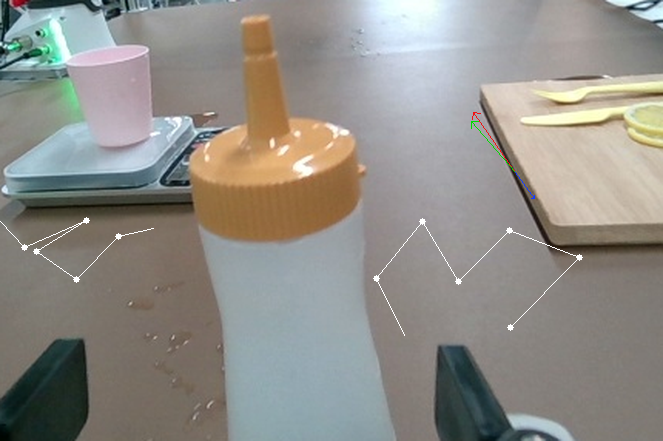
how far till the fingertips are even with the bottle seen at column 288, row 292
15mm.

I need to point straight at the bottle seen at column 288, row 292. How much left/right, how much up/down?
Right by 6mm / up by 13mm.

